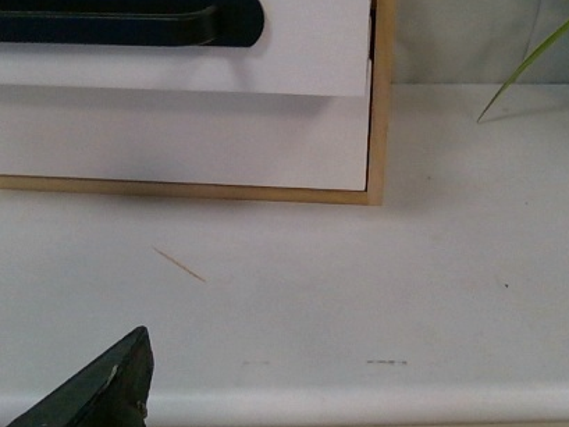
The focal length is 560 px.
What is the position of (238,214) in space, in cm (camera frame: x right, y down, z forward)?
(-3.4, 0.1, 41.7)

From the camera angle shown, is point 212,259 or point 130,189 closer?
point 212,259

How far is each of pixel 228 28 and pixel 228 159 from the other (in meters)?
0.151

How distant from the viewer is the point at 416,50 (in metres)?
0.640

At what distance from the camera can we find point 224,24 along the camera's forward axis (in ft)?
0.937

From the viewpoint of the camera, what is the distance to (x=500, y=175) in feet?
1.508

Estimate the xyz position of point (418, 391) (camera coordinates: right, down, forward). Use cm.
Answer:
(6.6, 8.9, 27.0)

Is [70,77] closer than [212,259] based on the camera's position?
Yes

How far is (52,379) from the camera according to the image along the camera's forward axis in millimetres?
291

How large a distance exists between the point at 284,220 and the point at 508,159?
222 mm

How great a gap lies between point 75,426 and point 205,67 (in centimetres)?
25.5

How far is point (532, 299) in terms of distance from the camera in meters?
0.325

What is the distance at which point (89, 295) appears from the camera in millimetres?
347

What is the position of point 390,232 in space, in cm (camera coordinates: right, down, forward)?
(7.5, 1.4, 39.0)

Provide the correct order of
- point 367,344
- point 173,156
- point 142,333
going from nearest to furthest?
point 142,333 < point 367,344 < point 173,156

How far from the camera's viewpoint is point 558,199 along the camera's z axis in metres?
0.423

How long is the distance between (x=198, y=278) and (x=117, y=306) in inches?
1.99

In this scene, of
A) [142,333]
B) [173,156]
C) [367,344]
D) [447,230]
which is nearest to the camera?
[142,333]

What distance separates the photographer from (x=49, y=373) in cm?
29.4

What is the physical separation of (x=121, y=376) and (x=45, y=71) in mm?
284

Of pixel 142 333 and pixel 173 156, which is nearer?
pixel 142 333

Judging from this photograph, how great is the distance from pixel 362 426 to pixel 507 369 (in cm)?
8.1

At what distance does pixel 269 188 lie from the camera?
431mm
